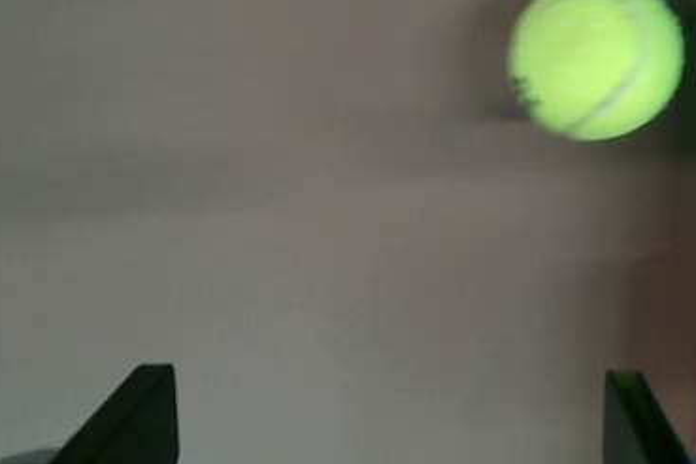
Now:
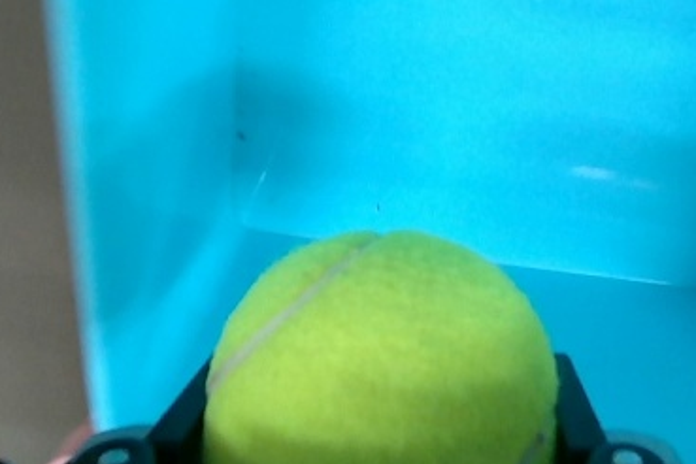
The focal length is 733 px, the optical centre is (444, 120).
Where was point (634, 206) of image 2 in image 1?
out of view
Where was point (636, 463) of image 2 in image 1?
on the gripper
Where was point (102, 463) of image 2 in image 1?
on the gripper
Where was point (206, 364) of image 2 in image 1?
on the gripper
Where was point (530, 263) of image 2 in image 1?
out of view
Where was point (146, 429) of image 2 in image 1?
on the gripper
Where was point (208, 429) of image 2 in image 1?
on the gripper
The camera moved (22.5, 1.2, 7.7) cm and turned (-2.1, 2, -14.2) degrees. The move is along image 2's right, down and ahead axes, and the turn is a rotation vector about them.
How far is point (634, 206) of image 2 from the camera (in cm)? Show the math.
Match in image 1: out of view, so can't triangulate
Estimated depth ≈ 28.8 cm
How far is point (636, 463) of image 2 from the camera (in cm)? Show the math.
Match in image 1: it moves with the camera, so can't triangulate
Estimated depth ≈ 11.0 cm
